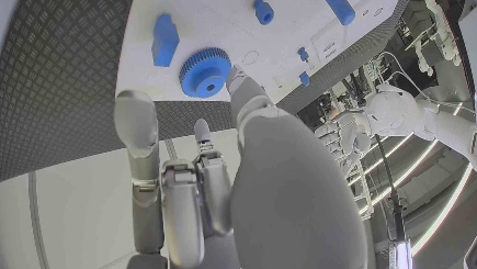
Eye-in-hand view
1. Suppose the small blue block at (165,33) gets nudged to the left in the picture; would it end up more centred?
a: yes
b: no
b
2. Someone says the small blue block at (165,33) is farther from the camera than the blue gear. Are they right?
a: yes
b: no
b
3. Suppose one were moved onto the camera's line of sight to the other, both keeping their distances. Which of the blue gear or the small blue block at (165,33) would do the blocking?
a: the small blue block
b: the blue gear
a
